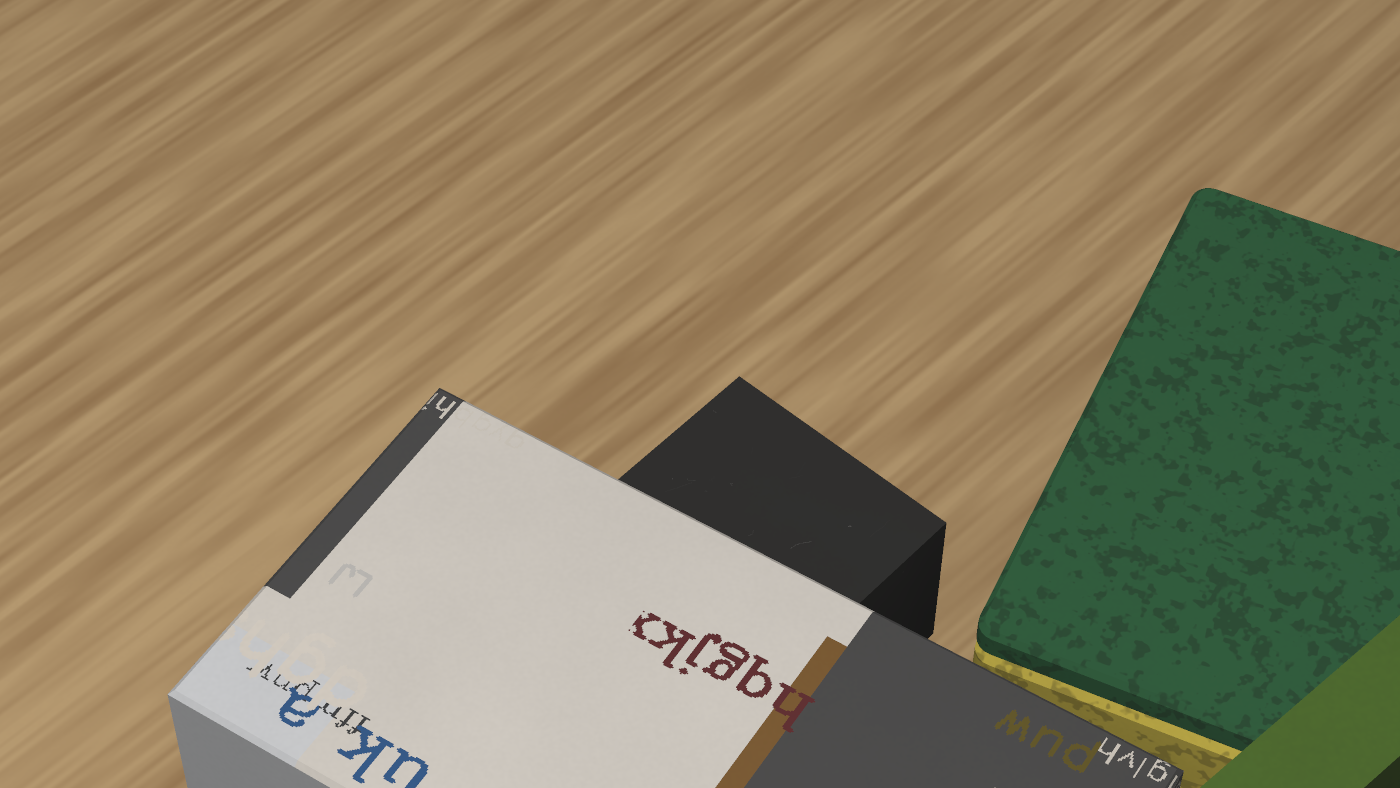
Between point (215,74) and point (1010,620), the greater distance from the camera belongs to point (215,74).
Taking depth into account, point (252,466) and point (651,560) are 12.6 centimeters apart.
Along the camera's viewing axis, point (1010,367) is 58.1 centimeters out.
Between point (651,560) and point (711,417), the one lying at greater depth is point (711,417).
As the crow flies, point (1010,367) to point (616,472) is 7.6 centimeters.
As the crow flies, point (1010,620) to point (215,74) is 21.5 centimeters.
